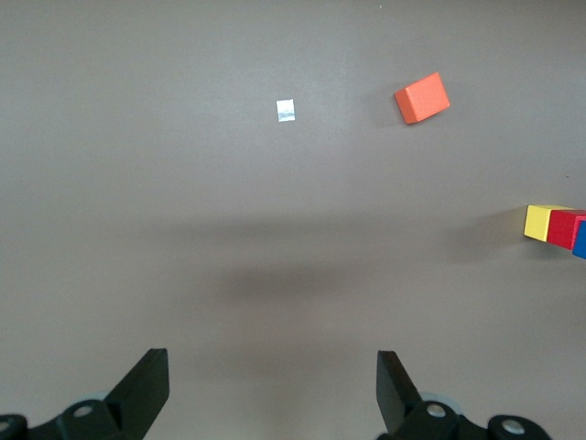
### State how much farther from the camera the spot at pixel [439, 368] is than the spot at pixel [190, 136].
Around 9.7 cm.

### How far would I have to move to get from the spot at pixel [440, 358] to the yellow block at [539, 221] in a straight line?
Around 27.7 cm.

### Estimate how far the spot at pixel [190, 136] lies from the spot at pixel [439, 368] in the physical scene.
Around 56.5 cm.

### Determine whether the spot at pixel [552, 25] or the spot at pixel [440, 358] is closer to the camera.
The spot at pixel [552, 25].

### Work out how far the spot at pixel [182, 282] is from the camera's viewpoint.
Around 56.4 cm.

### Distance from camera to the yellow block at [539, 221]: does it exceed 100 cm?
No.

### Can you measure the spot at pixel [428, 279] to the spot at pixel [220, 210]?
Around 35.2 cm.

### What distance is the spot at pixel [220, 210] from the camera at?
Around 54.3 cm.

